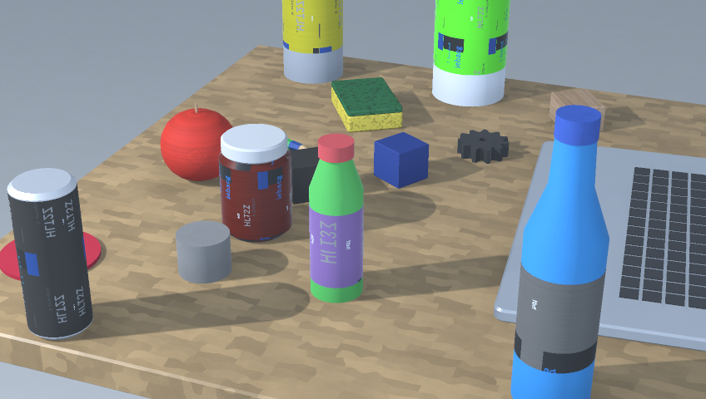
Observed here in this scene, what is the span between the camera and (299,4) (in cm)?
139.4

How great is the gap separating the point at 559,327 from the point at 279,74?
2.439 ft

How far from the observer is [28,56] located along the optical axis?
4229 mm

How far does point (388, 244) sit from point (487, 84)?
14.34 inches

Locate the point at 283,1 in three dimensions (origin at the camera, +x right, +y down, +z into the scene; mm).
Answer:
(-86, -245, 1414)

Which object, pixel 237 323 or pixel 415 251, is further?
pixel 415 251

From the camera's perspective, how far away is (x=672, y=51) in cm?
429.9

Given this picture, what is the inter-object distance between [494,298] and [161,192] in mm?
375

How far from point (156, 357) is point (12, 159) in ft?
8.83

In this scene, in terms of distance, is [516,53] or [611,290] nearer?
[611,290]

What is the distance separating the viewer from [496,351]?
3.025ft

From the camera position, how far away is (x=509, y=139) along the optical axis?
1.29 m

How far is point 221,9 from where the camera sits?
15.534 ft

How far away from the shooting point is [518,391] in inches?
33.69

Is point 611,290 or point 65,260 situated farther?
point 611,290

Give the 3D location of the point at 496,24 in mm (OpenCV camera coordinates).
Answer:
(167, -204, 1335)

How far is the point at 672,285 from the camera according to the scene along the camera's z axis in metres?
0.99
